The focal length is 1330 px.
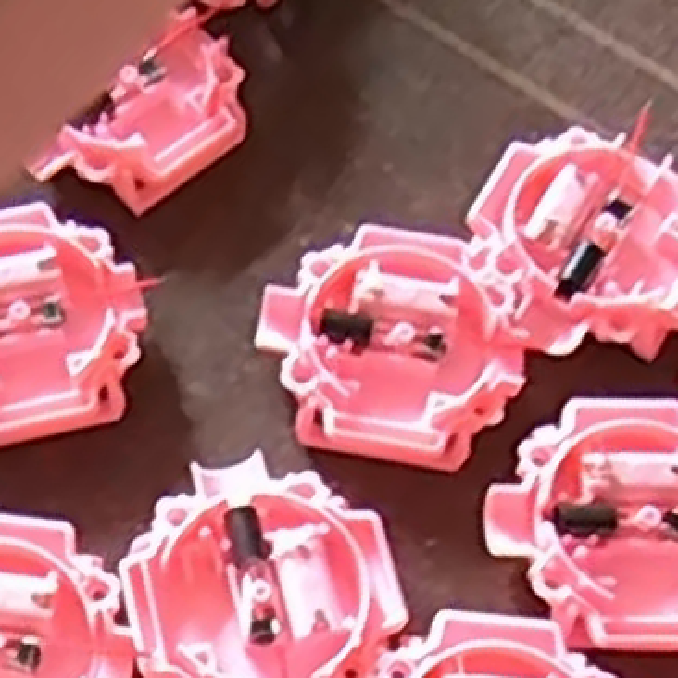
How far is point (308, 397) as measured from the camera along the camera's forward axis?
28.0cm

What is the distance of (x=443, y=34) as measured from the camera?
0.35 metres

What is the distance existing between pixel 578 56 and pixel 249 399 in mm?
127

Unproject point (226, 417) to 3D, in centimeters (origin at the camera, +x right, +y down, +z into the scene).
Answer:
(-2.4, 1.7, 28.8)

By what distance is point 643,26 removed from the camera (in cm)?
35.6

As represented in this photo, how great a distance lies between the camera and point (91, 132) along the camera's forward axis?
30.3cm

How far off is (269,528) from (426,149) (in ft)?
0.37

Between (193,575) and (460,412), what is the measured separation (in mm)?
66

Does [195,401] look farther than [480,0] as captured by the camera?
No

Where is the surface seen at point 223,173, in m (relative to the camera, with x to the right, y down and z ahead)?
(-0.028, -0.039, 0.319)

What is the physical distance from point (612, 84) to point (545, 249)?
0.07 meters

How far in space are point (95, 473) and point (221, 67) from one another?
0.334ft

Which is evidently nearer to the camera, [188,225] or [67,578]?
[67,578]

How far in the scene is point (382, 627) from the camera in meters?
0.26

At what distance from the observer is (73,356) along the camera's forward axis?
0.28 metres

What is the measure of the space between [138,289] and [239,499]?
2.12 inches

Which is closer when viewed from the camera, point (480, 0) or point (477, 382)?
point (477, 382)

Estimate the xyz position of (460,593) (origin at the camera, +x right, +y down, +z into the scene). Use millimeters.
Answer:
(25, 52, 271)

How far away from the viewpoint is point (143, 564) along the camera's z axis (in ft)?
0.84

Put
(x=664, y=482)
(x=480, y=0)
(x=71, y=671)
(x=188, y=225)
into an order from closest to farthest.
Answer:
1. (x=71, y=671)
2. (x=664, y=482)
3. (x=188, y=225)
4. (x=480, y=0)

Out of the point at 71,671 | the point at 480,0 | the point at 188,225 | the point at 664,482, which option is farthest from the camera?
the point at 480,0

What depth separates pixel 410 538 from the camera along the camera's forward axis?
28.0 cm

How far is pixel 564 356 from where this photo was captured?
0.30m
